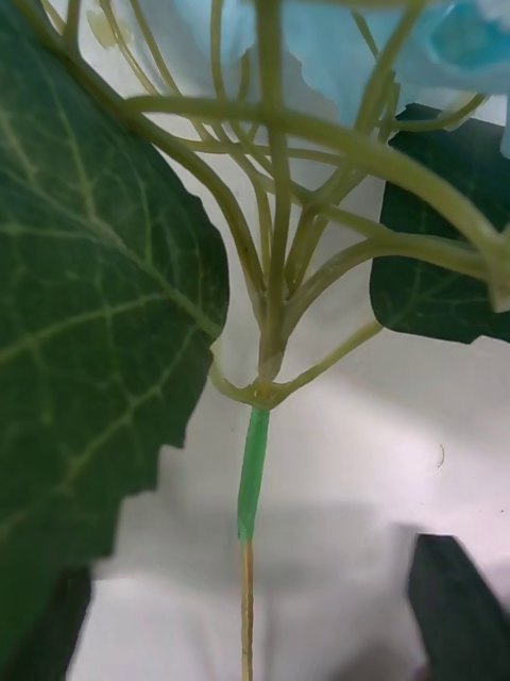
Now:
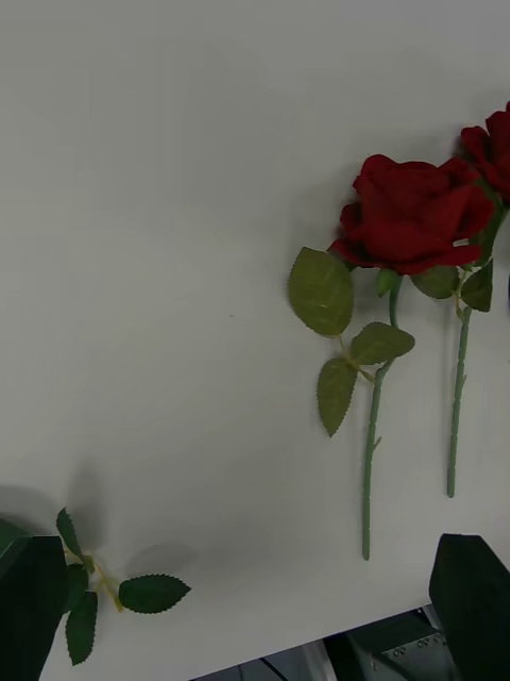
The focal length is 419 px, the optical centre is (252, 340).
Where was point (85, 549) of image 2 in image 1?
out of view
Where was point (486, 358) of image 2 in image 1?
out of view
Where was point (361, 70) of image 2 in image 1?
out of view
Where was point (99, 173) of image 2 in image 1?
out of view
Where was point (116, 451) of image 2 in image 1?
out of view
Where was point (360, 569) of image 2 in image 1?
out of view
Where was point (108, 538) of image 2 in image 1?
out of view
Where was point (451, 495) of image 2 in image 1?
out of view
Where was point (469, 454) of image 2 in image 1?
out of view
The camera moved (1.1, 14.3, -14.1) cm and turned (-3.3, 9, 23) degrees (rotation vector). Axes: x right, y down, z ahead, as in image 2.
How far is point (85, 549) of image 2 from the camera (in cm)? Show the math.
In image 1: out of view, so can't triangulate
Depth by eye ≈ 26.9 cm
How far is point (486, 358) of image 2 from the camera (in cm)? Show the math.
In image 1: out of view, so can't triangulate
Depth by eye ≈ 35.7 cm
